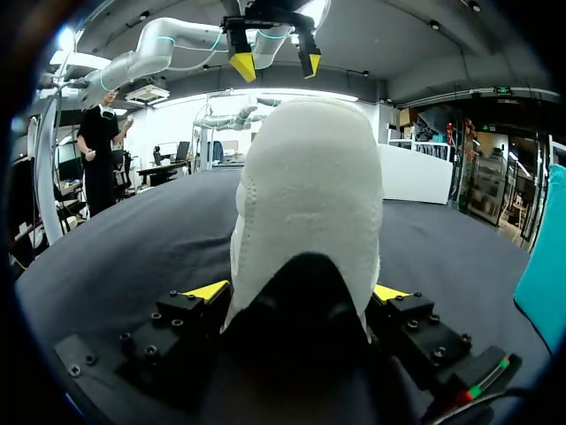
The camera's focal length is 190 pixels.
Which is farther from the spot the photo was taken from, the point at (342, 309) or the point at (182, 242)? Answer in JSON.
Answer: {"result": "point at (182, 242)"}
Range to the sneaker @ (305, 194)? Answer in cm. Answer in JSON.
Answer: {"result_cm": 6.3}
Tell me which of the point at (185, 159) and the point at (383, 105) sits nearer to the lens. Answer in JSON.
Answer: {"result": "point at (185, 159)"}
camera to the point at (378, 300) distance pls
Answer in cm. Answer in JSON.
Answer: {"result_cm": 8.1}
